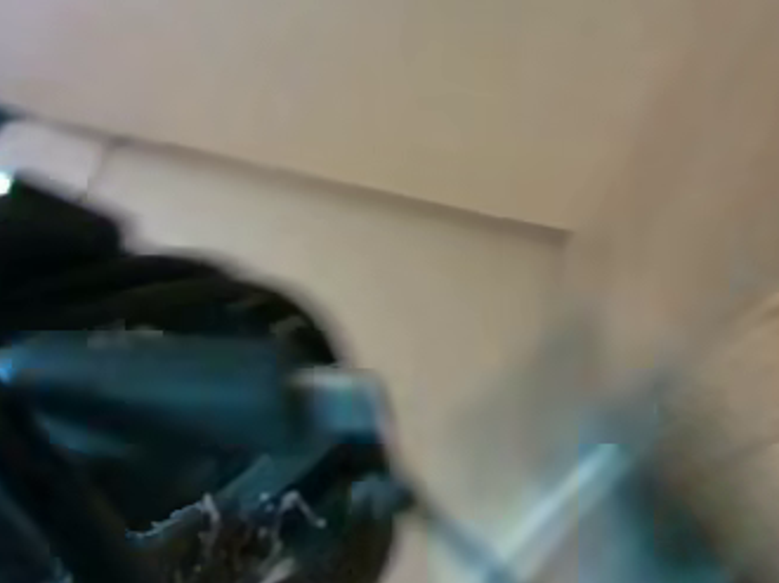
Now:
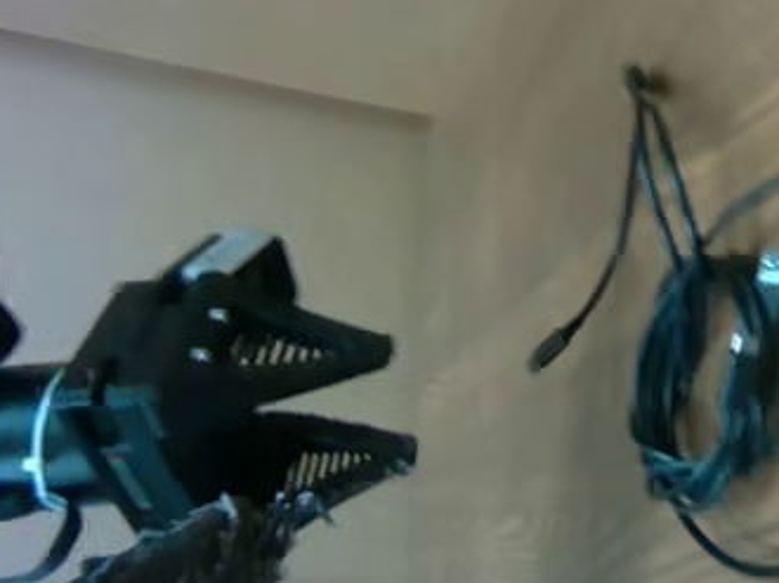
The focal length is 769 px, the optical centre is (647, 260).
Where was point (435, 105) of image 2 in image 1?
[574, 223]
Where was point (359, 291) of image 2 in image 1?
[494, 398]
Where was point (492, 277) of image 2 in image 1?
[617, 388]
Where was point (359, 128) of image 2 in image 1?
[504, 245]
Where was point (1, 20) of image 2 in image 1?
[219, 150]
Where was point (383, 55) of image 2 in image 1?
[529, 178]
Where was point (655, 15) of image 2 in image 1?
[775, 137]
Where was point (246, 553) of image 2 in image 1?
on the gripper
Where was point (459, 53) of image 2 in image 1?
[597, 175]
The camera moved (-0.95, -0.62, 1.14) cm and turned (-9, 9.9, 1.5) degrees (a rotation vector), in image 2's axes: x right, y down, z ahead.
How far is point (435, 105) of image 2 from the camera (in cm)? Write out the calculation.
In image 1: (574, 223)
Lens distortion: small
Without the rotation = (574, 223) rotated by (9, -9.9, -1.5) degrees = (430, 100)
Disparity in x = 430 − 435 = -5 px, too small to triangulate
Depth ≈ 105.5 cm
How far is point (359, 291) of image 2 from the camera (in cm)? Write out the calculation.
In image 1: (494, 398)
Lens distortion: small
Without the rotation = (494, 398) rotated by (9, -9.9, -1.5) degrees = (355, 285)
Disparity in y = 285 − 291 = -6 px, too small to triangulate
Depth ≈ 104.5 cm
